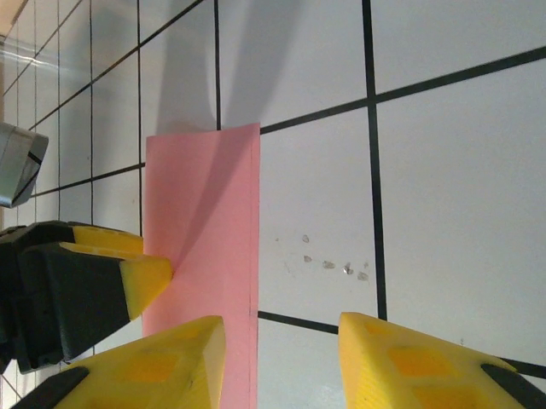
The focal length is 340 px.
- Is the spot at pixel (103, 242) farther from the camera than the spot at pixel (409, 81), or is it the other way around?
= spot at pixel (103, 242)
- Work out whether the paper near (200, 221) or the spot at pixel (68, 47) is the more distant one.
= spot at pixel (68, 47)
- closer one? the spot at pixel (282, 187) / the spot at pixel (97, 357)
= spot at pixel (97, 357)
- What depth does the camera see the spot at pixel (78, 213) at? (Unit: cm) No need to be exact.
= 36
- How far is the paper near (200, 221) away from the spot at pixel (68, 47)? (Unit: cm) No need to be exact.
= 32
- the depth at the spot at pixel (199, 25)? (Unit: cm) No need to be exact.
= 22
